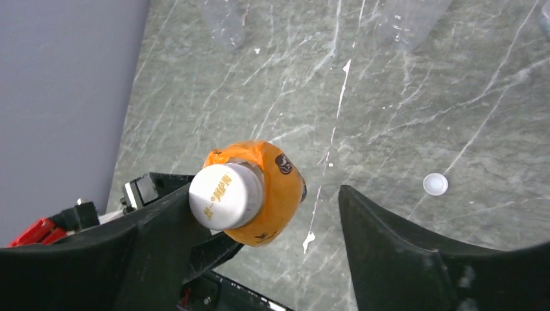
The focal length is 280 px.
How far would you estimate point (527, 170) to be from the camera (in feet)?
1.182

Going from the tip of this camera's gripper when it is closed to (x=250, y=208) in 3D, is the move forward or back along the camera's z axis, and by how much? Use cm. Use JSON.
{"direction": "back", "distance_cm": 1.8}

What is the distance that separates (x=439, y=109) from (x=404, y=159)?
88 mm

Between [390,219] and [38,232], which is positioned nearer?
[390,219]

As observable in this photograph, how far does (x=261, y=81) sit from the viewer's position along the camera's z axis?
529 mm

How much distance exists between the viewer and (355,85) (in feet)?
1.499

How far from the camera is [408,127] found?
421 mm

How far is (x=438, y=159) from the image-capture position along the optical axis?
1.319 feet

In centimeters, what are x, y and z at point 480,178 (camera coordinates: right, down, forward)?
(27.3, 3.3, 38.0)

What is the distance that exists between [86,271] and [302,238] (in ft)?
1.438

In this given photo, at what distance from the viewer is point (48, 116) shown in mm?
554

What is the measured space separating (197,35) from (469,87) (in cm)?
51.5

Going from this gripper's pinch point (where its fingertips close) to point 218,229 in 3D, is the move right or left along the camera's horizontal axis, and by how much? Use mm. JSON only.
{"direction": "left", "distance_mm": 23}

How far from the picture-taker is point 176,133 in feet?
1.989

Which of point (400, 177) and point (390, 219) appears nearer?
point (390, 219)

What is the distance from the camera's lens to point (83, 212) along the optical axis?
149 millimetres

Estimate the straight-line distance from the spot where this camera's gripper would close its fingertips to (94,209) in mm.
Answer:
98

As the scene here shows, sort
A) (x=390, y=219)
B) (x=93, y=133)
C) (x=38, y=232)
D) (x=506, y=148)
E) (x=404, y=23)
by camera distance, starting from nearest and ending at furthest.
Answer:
(x=390, y=219) → (x=38, y=232) → (x=506, y=148) → (x=404, y=23) → (x=93, y=133)

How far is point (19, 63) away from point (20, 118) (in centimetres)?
10.0

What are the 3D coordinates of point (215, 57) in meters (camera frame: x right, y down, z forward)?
(-0.133, -0.198, 0.576)

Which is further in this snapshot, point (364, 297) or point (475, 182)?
point (475, 182)

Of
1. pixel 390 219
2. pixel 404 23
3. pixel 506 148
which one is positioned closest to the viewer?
pixel 390 219

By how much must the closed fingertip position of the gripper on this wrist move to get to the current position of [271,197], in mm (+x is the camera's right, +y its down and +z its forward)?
(1, 5, 7)

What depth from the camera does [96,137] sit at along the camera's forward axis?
2.125 feet

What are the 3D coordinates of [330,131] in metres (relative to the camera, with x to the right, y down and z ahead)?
(0.084, -0.038, 0.470)

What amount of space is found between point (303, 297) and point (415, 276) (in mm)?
459

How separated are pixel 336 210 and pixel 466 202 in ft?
0.600
